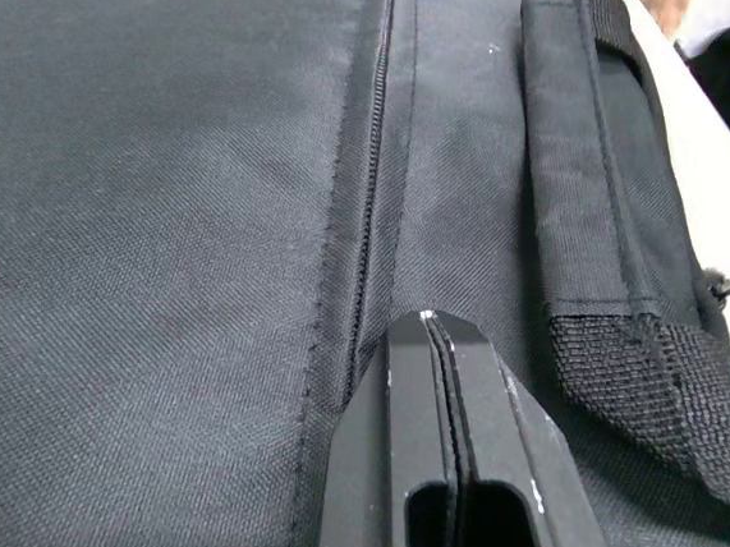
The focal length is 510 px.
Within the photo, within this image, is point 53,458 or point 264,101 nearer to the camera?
point 53,458

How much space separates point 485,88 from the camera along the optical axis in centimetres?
15.0

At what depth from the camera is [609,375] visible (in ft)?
0.287

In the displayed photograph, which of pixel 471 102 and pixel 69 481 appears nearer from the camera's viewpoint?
pixel 69 481

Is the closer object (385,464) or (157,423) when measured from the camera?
(385,464)

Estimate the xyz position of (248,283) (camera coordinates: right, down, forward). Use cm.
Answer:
(-2.3, 0.2, 10.2)

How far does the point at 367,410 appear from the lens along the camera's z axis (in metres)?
0.068

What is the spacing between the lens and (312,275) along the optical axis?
4.10 inches

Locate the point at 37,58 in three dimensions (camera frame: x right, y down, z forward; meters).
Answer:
(-0.096, -0.063, 0.149)

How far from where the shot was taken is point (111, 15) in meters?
0.163

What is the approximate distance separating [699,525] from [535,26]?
139mm

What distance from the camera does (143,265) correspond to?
0.103 meters

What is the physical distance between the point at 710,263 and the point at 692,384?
0.247 ft

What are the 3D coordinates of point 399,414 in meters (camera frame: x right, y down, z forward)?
(0.005, 0.018, 0.065)

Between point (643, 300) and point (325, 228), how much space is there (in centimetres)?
6.6

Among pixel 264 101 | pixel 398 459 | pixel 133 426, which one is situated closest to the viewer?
pixel 398 459

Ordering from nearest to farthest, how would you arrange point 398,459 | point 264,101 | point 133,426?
point 398,459, point 133,426, point 264,101

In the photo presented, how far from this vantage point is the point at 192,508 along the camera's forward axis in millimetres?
77

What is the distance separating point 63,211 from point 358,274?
6.7cm

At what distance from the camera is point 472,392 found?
0.067 m

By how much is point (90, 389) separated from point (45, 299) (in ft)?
0.079

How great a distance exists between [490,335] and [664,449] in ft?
0.119

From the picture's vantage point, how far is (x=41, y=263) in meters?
0.104
